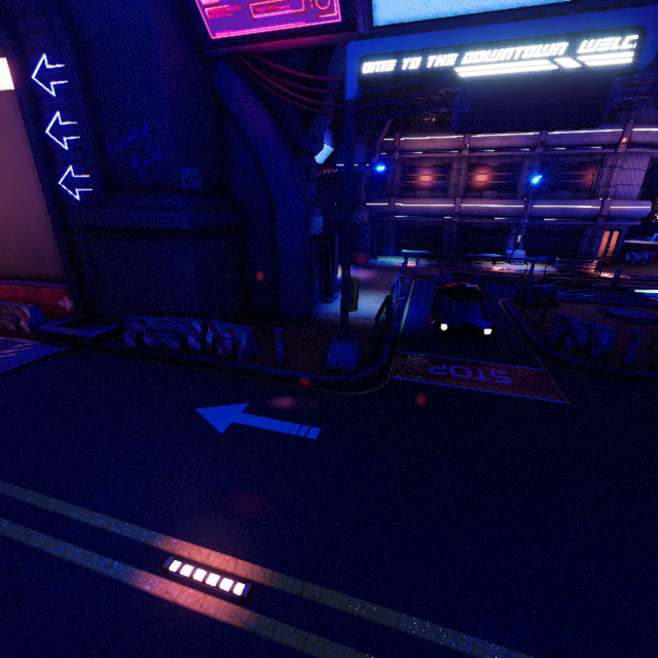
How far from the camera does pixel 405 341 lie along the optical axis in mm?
11297

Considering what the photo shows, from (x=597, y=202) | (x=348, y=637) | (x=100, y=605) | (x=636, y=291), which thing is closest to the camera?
(x=348, y=637)

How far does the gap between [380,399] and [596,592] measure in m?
4.67

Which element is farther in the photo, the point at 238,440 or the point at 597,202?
the point at 597,202

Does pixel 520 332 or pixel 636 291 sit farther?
pixel 636 291

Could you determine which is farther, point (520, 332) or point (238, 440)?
point (520, 332)

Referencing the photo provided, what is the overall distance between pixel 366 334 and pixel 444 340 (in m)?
2.73

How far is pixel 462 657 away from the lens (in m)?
3.42

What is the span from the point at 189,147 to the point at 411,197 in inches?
839

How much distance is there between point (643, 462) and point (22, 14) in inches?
716

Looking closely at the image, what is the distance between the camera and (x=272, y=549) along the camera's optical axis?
4.46 meters

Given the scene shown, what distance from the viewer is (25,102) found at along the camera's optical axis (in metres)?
9.78

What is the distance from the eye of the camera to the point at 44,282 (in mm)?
12906

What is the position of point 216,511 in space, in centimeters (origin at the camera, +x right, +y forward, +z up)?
(-171, 500, -278)

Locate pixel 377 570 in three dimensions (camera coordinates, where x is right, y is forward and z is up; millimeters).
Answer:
(627, 4227, -3097)

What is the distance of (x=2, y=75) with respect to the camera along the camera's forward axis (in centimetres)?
1082

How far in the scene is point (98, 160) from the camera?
387 inches

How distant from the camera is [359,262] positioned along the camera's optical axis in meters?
25.2

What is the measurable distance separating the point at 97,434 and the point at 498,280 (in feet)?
68.7

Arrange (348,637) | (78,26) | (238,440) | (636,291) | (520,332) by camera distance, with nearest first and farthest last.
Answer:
(348,637) → (238,440) → (78,26) → (520,332) → (636,291)

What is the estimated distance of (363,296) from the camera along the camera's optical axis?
16047 millimetres

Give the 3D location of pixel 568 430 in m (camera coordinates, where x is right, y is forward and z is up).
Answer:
(5.03, 6.92, -2.13)

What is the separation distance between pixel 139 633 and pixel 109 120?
11.9 meters
